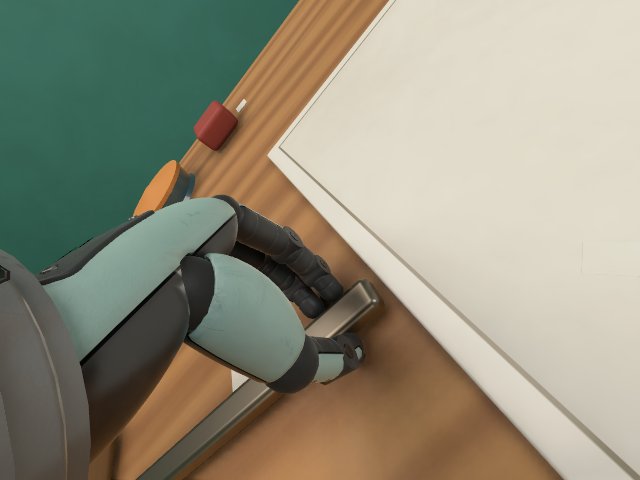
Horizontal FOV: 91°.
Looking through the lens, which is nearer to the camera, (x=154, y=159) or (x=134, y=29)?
(x=134, y=29)

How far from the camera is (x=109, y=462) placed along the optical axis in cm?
23.5

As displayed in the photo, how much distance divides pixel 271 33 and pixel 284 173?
2.007 meters

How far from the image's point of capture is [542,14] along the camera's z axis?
6.24 inches

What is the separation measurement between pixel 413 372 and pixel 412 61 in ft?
0.640

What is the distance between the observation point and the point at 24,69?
5.000 ft

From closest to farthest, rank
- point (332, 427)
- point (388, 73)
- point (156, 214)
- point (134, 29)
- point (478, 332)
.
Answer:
point (156, 214), point (478, 332), point (332, 427), point (388, 73), point (134, 29)

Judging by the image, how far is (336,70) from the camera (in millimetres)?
275

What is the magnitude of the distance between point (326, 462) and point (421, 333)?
6.7 centimetres

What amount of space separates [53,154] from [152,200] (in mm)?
1892

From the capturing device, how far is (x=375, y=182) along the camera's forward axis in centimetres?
18.5

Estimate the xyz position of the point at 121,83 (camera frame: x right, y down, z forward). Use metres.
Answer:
(-1.065, -0.840, 1.702)

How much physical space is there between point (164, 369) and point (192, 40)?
2.116 m

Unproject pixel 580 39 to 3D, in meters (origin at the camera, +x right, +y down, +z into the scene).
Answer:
(0.114, -0.088, 0.139)

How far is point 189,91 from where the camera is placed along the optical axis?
1.849m

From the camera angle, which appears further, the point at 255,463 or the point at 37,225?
the point at 37,225

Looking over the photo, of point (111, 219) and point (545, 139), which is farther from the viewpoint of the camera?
point (111, 219)

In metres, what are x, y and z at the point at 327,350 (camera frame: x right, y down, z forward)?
(0.003, 0.037, 0.107)

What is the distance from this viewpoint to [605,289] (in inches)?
3.81

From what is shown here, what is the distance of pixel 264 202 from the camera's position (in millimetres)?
265

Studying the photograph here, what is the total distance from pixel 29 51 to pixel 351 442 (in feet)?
7.153

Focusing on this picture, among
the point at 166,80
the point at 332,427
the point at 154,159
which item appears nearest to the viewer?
the point at 332,427

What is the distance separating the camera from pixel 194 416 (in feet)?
0.663
